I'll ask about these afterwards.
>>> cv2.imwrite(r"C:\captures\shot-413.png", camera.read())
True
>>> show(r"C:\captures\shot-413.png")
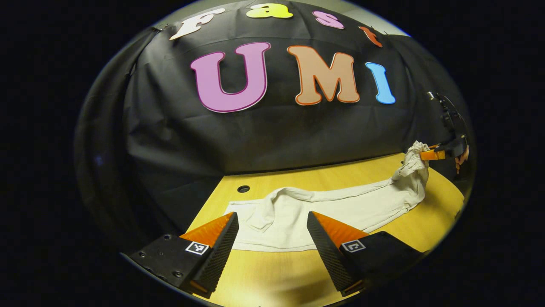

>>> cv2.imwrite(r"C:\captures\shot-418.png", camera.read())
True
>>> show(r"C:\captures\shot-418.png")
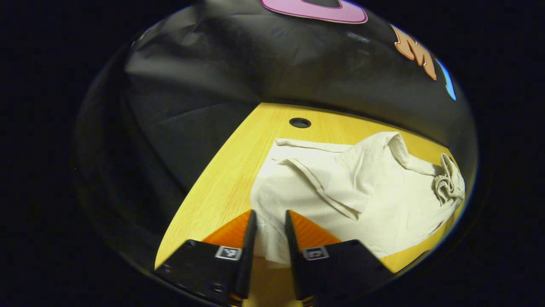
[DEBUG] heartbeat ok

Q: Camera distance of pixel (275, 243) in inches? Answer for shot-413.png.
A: approximately 9.7 inches
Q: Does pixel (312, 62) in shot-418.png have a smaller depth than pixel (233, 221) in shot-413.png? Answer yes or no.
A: no
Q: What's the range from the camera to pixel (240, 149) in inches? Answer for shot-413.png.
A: approximately 21.4 inches
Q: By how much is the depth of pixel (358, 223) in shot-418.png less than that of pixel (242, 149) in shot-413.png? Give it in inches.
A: 16.9 inches
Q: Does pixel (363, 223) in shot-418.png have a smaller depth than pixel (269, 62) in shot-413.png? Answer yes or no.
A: yes
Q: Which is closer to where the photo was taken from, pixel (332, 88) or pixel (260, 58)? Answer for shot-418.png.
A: pixel (260, 58)
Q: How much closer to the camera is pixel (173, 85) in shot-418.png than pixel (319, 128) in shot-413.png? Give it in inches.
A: 9.7 inches
